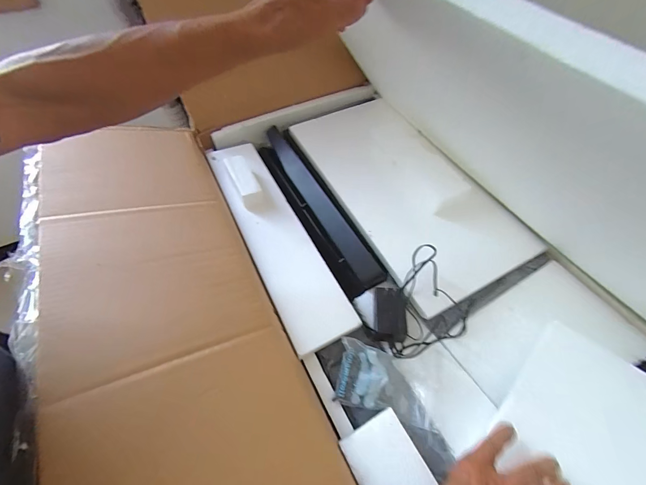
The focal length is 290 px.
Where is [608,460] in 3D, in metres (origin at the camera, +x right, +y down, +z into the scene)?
(0.340, 0.259, 0.345)

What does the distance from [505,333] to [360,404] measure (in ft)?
0.83

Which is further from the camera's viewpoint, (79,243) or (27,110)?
(79,243)

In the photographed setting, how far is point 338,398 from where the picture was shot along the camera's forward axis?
0.40m

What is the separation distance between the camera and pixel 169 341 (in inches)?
13.49

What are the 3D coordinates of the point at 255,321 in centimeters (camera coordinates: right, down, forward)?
(-9.2, 10.8, 39.6)

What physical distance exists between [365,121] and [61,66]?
0.56 meters

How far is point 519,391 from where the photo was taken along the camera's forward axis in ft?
1.32

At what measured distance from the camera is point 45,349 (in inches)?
11.75

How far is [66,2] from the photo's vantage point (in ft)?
3.00

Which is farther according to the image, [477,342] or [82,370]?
[477,342]

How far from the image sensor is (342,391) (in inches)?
15.66

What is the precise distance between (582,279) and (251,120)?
0.74 meters

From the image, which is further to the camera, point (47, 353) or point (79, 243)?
point (79, 243)

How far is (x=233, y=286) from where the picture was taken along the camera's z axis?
420 mm

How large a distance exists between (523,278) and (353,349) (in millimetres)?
331

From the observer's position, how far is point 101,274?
37.0 cm

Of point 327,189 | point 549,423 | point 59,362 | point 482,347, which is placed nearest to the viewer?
point 59,362

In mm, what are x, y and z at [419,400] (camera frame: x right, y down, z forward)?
(134, 218, 400)

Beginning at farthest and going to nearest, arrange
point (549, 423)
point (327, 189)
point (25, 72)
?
point (327, 189), point (549, 423), point (25, 72)

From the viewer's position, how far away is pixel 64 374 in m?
0.29

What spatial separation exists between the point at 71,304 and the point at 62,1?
1.14 meters

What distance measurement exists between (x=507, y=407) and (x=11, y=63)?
0.65 metres
